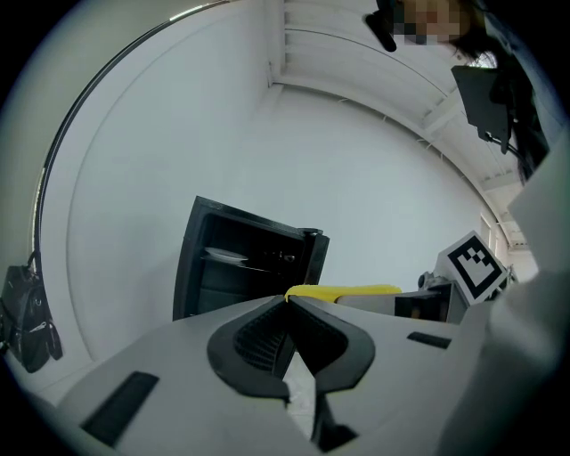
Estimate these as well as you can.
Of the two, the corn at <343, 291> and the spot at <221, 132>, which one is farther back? The spot at <221, 132>.
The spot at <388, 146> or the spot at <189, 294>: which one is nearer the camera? The spot at <189, 294>.
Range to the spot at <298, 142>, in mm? Approx. 1134mm.
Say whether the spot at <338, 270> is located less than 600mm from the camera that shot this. No.
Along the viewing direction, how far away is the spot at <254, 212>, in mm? Approx. 1073mm.
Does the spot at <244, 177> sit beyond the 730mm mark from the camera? Yes.
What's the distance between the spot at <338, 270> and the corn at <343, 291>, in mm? Approx. 1039mm.
